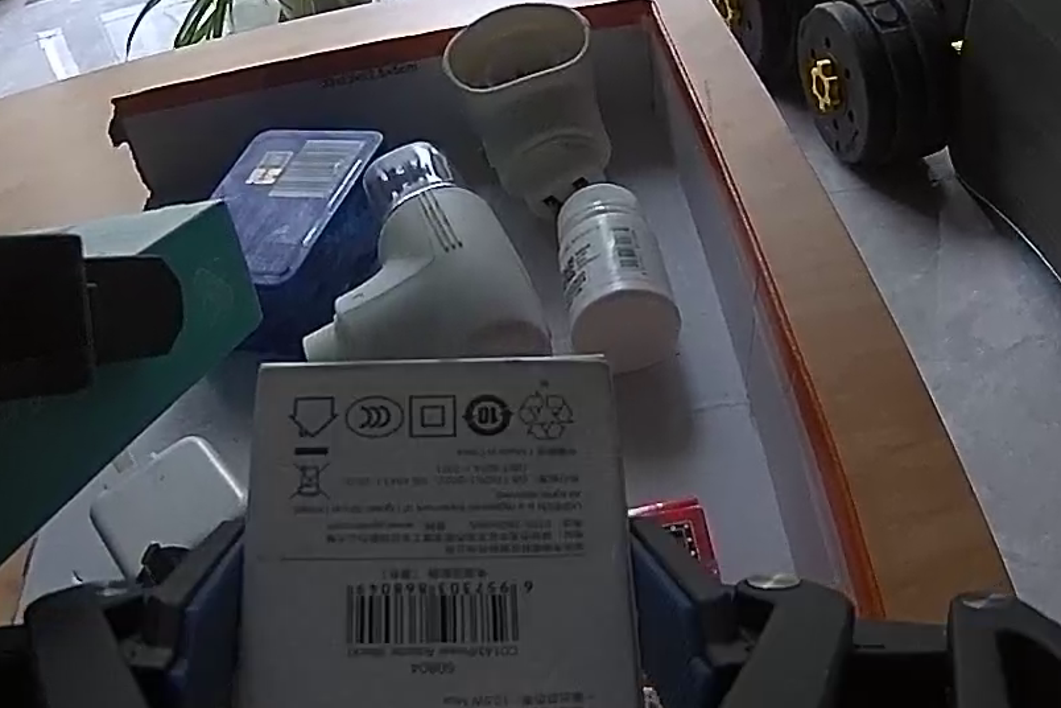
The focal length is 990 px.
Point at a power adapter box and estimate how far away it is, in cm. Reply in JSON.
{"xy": [440, 543], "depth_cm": 12.1}
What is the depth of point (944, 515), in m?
0.228
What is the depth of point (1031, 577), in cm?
58.3
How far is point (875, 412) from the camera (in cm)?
25.6
